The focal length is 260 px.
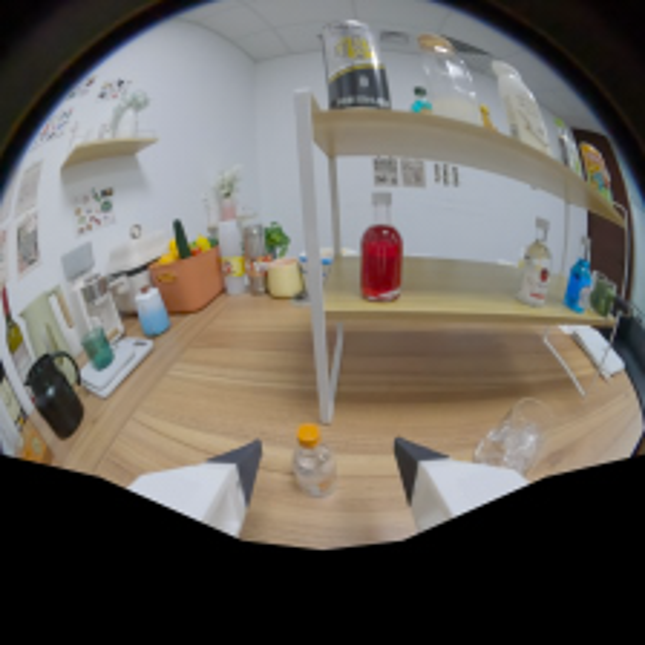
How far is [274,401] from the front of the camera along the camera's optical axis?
340 millimetres

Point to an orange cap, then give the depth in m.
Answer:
(309,436), 0.175 m

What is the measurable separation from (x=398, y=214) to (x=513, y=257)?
1.188m

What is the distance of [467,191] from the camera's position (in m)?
1.577

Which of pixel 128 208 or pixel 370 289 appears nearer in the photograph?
pixel 370 289

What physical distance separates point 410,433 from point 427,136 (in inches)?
12.69

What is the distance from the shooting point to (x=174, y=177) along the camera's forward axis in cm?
85.5

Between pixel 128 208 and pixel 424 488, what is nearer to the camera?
pixel 424 488

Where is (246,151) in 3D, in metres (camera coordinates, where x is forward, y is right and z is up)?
(1.489, -0.572, 1.298)

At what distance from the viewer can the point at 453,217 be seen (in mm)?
1712

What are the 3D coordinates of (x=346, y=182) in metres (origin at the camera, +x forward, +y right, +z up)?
(1.725, 0.188, 1.096)

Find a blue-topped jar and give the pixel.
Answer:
[154, 309]

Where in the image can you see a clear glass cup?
[511,433]

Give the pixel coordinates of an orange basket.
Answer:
(188, 277)

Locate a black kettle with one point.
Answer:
(53, 393)

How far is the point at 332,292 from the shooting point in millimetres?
258

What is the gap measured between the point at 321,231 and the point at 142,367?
1.785 meters

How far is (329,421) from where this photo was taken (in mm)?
296

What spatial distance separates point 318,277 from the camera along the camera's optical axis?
0.670ft

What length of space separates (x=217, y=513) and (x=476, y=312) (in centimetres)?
23.8

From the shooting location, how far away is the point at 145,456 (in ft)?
0.778

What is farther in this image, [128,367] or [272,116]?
[272,116]

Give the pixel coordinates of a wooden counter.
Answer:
(433, 381)
